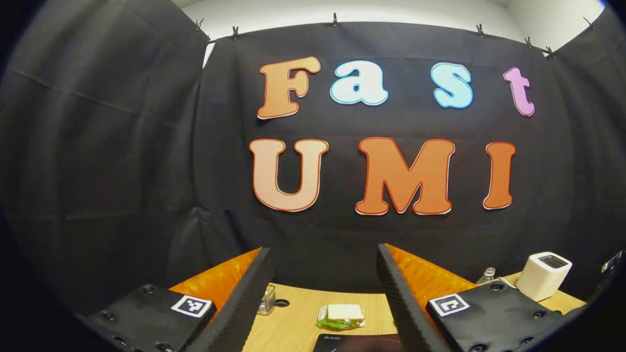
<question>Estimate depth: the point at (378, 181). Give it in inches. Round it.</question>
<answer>30 in</answer>
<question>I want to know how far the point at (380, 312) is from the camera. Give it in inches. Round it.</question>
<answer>24 in</answer>
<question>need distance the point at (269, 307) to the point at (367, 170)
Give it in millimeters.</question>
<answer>632 mm</answer>
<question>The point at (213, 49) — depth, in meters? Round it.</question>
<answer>0.98 m</answer>
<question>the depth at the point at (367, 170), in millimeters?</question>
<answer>776 mm</answer>
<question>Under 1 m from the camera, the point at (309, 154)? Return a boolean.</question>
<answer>True</answer>
